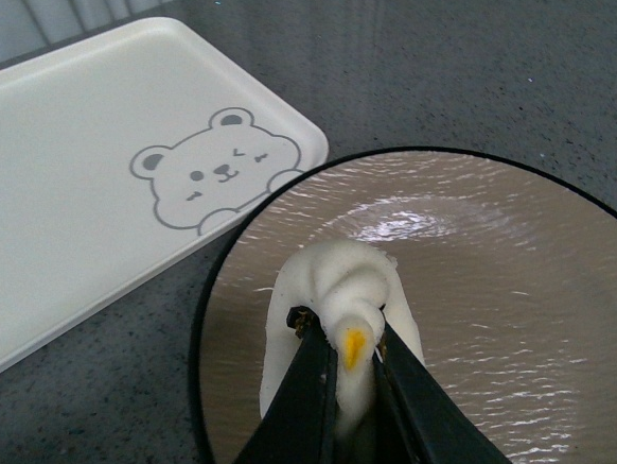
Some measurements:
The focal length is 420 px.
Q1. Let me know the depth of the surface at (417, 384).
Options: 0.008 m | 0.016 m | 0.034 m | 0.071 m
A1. 0.071 m

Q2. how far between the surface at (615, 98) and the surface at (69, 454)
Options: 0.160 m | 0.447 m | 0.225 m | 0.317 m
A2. 0.447 m

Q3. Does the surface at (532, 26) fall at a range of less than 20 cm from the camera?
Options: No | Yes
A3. No

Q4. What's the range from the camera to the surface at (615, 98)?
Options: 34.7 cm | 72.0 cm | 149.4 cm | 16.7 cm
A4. 34.7 cm

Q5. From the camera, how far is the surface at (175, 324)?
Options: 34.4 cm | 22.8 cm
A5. 22.8 cm

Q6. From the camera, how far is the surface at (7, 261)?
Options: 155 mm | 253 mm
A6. 253 mm

